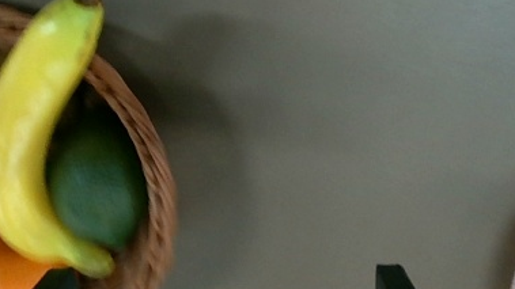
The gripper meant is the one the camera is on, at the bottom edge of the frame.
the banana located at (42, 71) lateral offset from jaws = left: 11 centimetres
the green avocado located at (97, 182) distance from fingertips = 18 centimetres
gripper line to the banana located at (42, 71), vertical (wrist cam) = up: 5 centimetres
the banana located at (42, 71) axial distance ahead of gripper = 13 centimetres
